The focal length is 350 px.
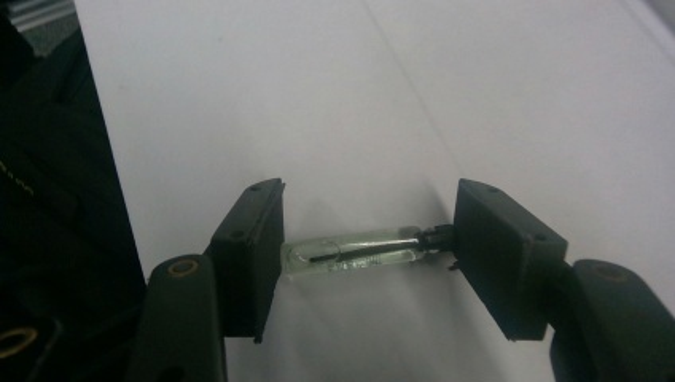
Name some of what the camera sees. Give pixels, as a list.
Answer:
- small clear glass vial (351, 253)

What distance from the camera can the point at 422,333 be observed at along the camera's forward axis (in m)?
0.104

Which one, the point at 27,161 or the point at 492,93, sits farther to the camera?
the point at 27,161

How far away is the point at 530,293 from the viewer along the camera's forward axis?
0.221 feet

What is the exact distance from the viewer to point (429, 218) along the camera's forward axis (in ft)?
0.374

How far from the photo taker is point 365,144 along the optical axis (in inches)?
4.79

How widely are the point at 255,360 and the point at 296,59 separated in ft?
0.345

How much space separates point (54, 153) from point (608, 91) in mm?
279

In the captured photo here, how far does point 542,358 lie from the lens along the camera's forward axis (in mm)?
101

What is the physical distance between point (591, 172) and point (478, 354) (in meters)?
0.072

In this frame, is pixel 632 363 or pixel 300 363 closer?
pixel 632 363

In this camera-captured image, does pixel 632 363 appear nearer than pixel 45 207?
Yes

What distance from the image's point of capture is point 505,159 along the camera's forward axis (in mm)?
119

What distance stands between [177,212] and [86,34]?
86 mm

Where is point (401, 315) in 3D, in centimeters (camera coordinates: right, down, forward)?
(2.0, 3.8, 10.5)

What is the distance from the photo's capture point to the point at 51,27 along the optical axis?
98.2 centimetres

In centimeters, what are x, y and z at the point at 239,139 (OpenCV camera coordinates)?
(-3.5, -1.8, 12.3)

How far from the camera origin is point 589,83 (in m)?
0.126
